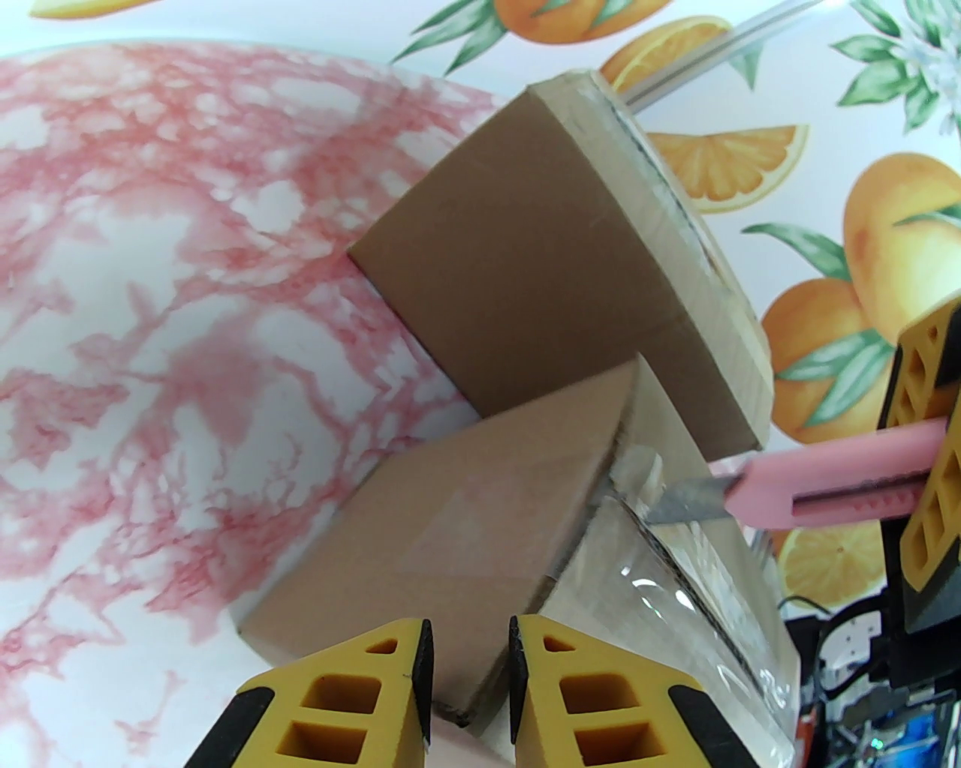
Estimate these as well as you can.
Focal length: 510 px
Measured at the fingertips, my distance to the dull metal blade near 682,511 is 7 centimetres.
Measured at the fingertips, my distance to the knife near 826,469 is 9 centimetres.
